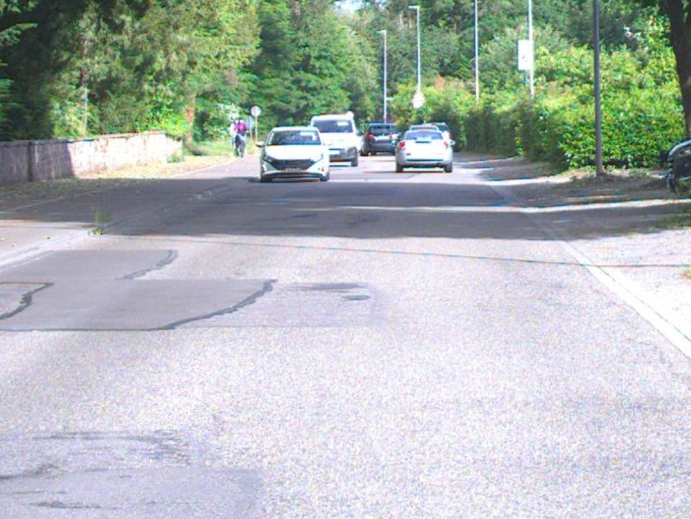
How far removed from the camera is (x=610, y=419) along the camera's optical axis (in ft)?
50.7

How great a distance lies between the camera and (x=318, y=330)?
2170cm

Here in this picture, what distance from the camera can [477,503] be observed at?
39.6 feet

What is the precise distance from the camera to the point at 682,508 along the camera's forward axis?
468 inches

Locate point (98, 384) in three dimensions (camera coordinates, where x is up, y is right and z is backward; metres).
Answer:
(-0.70, -1.39, -17.69)

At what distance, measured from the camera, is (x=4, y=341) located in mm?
20795

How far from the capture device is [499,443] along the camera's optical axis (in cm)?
1433

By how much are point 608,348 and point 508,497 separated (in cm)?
765

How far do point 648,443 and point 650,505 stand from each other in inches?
88.7

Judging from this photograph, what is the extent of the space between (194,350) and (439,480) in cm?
716

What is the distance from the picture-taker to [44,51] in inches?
2901

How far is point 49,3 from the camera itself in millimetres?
67710

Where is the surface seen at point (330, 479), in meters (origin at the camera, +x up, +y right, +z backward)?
(-0.90, -0.06, -12.90)

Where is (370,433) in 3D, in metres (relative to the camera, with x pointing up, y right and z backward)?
(-0.82, 0.12, -14.79)

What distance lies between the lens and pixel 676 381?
17.7m
